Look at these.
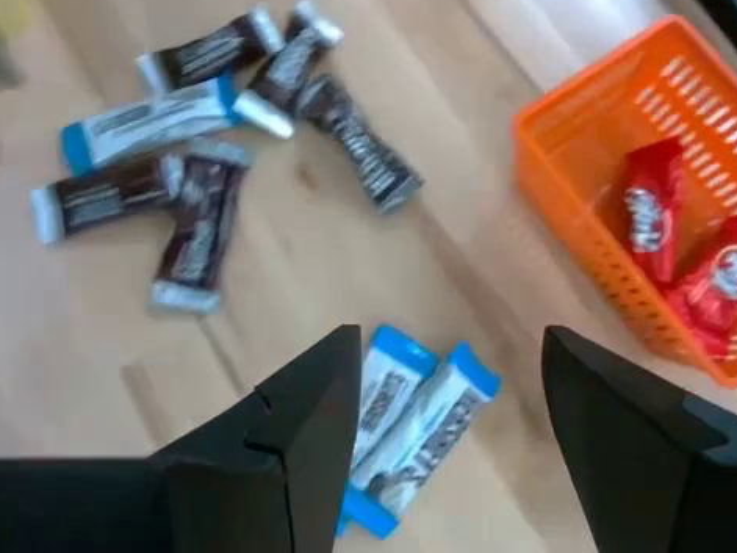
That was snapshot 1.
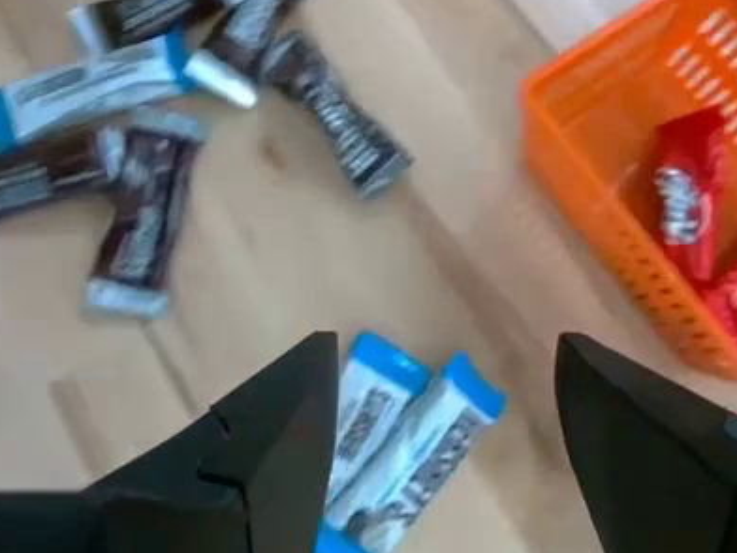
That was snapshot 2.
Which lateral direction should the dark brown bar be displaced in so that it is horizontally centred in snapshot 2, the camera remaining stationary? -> right
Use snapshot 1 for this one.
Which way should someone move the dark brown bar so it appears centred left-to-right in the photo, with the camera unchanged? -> right
